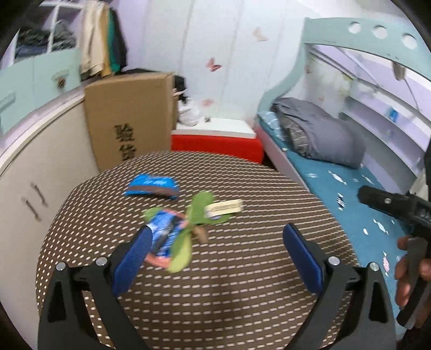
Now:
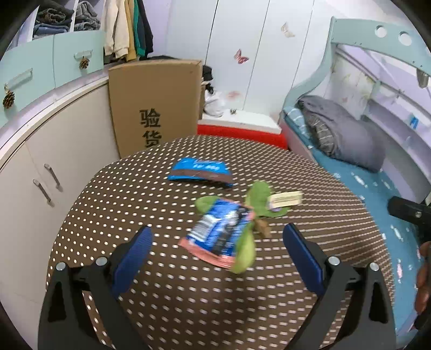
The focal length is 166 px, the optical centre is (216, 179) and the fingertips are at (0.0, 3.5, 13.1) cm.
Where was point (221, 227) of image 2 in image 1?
[158, 234]
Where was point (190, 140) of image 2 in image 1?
[149, 156]
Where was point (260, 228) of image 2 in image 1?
[198, 234]
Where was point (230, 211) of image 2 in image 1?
[166, 221]
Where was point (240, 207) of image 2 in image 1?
[175, 217]
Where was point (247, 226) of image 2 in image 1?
[182, 233]
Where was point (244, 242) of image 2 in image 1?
[181, 246]
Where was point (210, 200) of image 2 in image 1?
[155, 211]
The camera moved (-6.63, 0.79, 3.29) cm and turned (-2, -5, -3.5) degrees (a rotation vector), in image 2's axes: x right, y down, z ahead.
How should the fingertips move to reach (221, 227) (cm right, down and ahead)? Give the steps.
Match in image 1: (158, 234)
Lens distortion: too large to triangulate
Depth by eye ~ 17.0 cm
Right of the camera ~ 0.6 cm
Down from the camera ~ 5.1 cm
From the fingertips = (right, down, depth) - fingertips = (0.6, 5.1, 17.0) - (0.0, 3.5, 13.1) = (0.6, 1.6, 3.9) cm
Between the fingers? no
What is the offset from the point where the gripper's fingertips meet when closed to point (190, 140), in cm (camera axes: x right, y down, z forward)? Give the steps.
Match in image 1: (149, 156)
Lens distortion: too large to triangulate
Depth by eye ~ 33.2 cm
Right of the camera ~ -5.3 cm
Down from the camera ~ -8.1 cm
From the fingertips = (right, down, depth) - fingertips = (-5.3, -8.1, 33.2) - (0.0, 3.5, 13.1) = (-5.3, -11.6, 20.1) cm
Between the fingers? no
